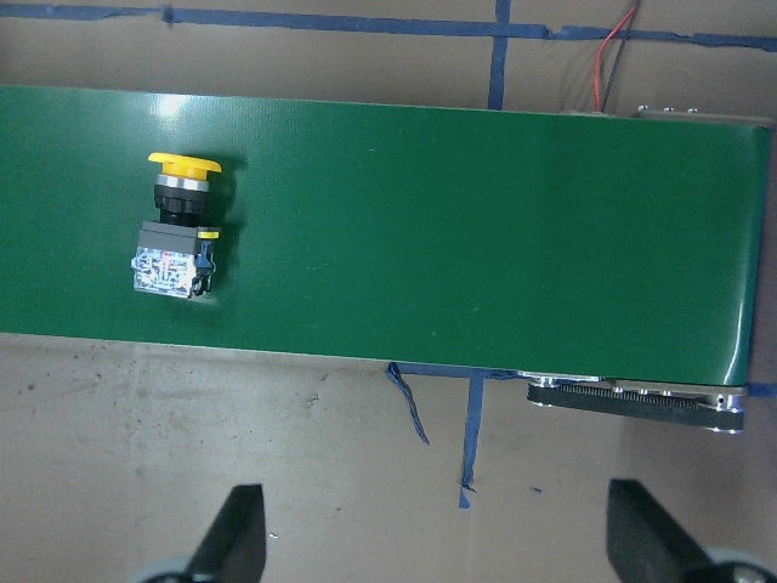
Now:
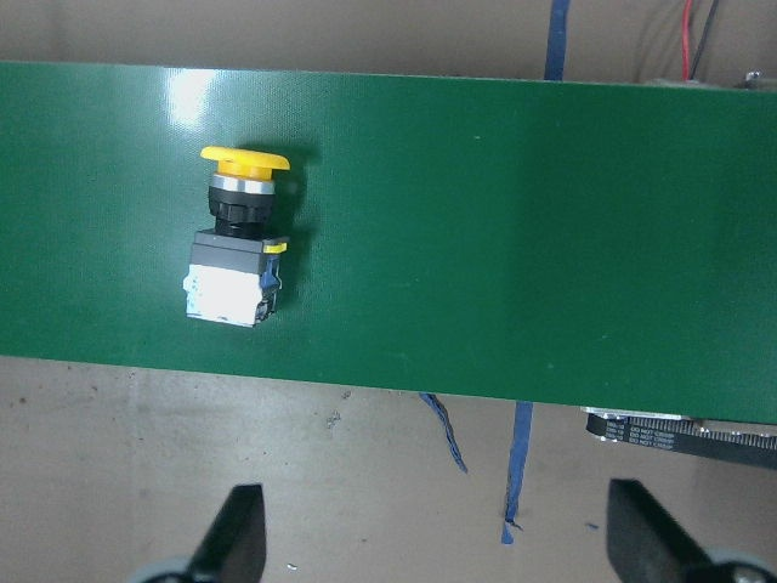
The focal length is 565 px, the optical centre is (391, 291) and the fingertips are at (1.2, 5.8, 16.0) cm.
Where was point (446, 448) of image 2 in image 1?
[410, 423]
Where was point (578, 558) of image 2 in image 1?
[525, 519]
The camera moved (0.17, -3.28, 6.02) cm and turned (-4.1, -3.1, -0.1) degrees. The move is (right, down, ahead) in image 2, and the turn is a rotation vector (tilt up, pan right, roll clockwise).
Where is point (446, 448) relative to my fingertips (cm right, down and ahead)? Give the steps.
Same point in image 1: (410, 423)
Lens distortion: small
With the camera's turn undone = (410, 423) rotated by (4.1, 3.1, 0.1) degrees = (440, 381)
Shift in y = 381 - 448 = -67 px
Pixels from centre = 381 - 291 = 90 px
Depth = (focal length * move down - pixels from centre * move ahead) / shift = (565 * (-3.28) - 90 * 6.02) / (-67) = (-1853.2 - 541.8) / (-67) = -2395 / (-67) = 35.7 cm
Right of the camera = (x - centre x) * depth / focal length = (446 - 391) * 35.7 / 565 = 3.5 cm
Down from the camera = (y - centre y) * depth / focal length = (448 - 291) * 35.7 / 565 = 9.9 cm
From the fingertips = (right, down, depth) - fingertips = (3.5, 9.9, 35.7) - (1.2, 5.8, 16.0) = (2.3, 4.1, 19.7) cm
Would closing now pinch that exact spot? no
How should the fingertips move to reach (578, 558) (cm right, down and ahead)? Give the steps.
Same point in image 1: (525, 519)
Lens distortion: small
With the camera's turn undone = (525, 519) rotated by (4.1, 3.1, 0.1) degrees = (553, 476)
Shift in y = 476 - 558 = -82 px
Pixels from centre = 476 - 291 = 185 px
Depth = (focal length * move down - pixels from centre * move ahead) / shift = (565 * (-3.28) - 185 * 6.02) / (-82) = (-1853.2 - 1113.7) / (-82) = -2966.9 / (-82) = 36.2 cm
Right of the camera = (x - centre x) * depth / focal length = (578 - 391) * 36.2 / 565 = 12.0 cm
Down from the camera = (y - centre y) * depth / focal length = (558 - 291) * 36.2 / 565 = 17.1 cm
From the fingertips = (right, down, depth) - fingertips = (12.0, 17.1, 36.2) - (1.2, 5.8, 16.0) = (10.8, 11.3, 20.2) cm
Would closing now pinch that exact spot? no
